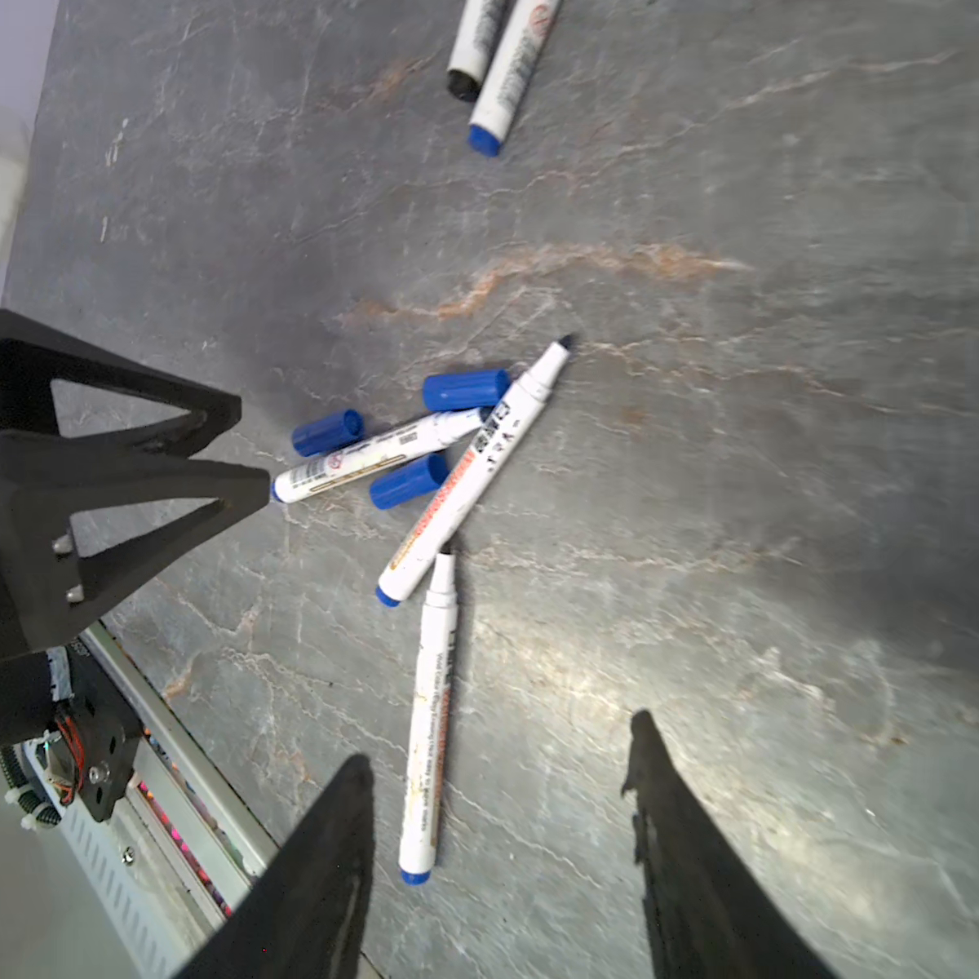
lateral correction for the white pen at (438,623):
left
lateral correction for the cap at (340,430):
left
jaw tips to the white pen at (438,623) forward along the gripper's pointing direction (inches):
4.1
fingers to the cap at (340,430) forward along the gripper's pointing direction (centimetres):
16.6
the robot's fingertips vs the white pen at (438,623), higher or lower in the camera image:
lower
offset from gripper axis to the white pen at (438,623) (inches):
left: 0.9 / down: 2.3
